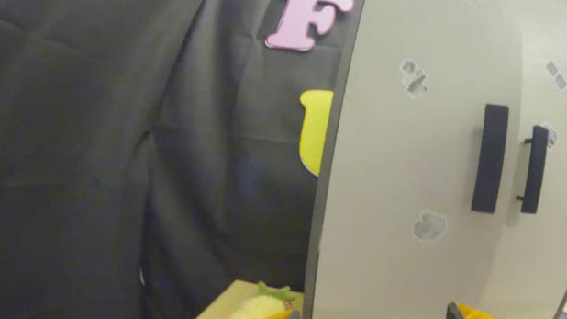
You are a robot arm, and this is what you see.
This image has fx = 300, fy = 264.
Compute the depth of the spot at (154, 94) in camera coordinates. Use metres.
0.961 m
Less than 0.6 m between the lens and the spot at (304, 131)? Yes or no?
No
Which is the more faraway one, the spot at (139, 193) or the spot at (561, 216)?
The spot at (139, 193)
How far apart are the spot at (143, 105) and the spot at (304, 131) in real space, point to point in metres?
0.574 m
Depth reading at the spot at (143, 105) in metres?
0.921 m
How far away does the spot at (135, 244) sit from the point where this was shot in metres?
0.889 m
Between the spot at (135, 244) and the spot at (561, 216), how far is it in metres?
1.173 m
